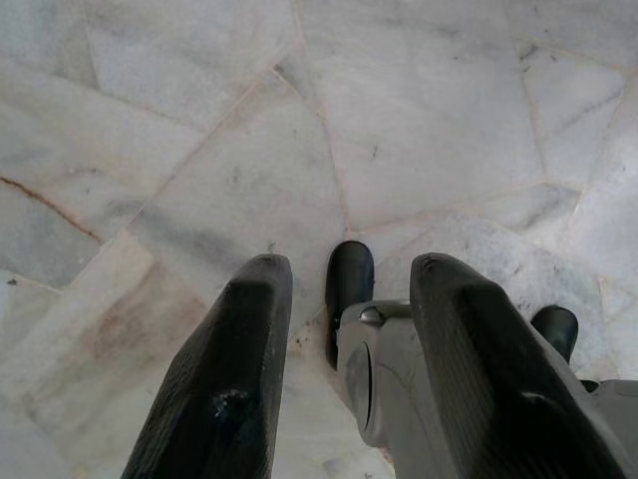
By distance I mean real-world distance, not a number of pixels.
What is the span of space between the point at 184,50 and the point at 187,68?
29 mm

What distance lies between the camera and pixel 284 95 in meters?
0.641

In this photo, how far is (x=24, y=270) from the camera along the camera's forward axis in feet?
2.142

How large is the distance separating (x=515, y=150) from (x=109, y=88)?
666mm

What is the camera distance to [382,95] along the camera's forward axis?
2.108 feet

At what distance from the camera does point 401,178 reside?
0.643 meters

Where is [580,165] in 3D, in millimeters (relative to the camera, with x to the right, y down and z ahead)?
(420, -112, 652)

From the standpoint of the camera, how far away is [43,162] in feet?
2.129

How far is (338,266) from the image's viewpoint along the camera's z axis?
0.616m

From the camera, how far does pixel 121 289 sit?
2.134ft

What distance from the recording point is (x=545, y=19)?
2.130 feet

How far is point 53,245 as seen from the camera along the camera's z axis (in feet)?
2.136

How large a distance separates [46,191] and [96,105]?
162mm

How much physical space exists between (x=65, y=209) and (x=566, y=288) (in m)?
0.830

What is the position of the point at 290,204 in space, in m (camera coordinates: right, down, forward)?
(-0.052, -0.049, 0.642)

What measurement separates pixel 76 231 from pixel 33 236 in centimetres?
7.2

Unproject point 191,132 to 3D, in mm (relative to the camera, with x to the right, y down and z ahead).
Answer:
(-211, -164, 642)

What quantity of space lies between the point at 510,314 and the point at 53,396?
80.3cm
